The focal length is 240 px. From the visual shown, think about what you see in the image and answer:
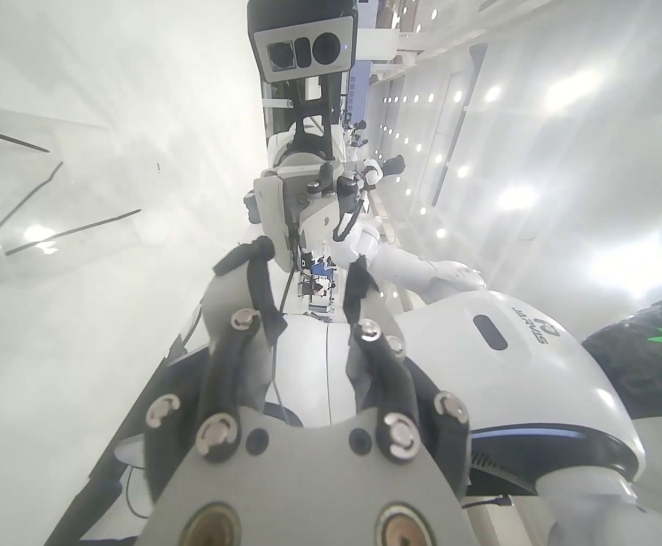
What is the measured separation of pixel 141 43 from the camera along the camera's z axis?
0.780 feet

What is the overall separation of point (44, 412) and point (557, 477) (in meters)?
0.548

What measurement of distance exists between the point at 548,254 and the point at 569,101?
2.263 metres

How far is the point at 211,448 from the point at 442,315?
1.535ft

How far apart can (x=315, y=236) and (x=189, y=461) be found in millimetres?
120

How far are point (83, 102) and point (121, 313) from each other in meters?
0.194

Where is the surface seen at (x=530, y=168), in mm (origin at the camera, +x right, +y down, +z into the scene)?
(3345, -1765, 4295)

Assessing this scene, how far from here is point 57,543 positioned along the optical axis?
0.182 m

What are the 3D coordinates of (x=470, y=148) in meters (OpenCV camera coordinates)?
(2.876, -2.616, 5.208)

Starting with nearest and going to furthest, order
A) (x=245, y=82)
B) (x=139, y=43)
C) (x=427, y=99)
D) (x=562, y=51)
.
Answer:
1. (x=139, y=43)
2. (x=245, y=82)
3. (x=562, y=51)
4. (x=427, y=99)

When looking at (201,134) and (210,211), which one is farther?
(210,211)

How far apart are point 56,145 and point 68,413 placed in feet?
0.724

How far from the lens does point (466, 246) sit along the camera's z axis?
545.0 cm

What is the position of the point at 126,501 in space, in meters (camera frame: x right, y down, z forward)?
(-0.645, 0.715, 0.703)

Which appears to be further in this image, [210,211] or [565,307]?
[565,307]

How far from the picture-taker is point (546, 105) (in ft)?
13.230

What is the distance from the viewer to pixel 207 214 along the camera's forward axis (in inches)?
15.57

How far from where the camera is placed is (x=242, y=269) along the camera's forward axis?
0.107m

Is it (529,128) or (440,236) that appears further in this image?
(440,236)

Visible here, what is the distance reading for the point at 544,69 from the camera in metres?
4.030

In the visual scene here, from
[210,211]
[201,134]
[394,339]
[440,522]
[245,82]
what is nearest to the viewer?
[440,522]

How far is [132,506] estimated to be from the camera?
0.714 meters

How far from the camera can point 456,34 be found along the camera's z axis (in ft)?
15.385
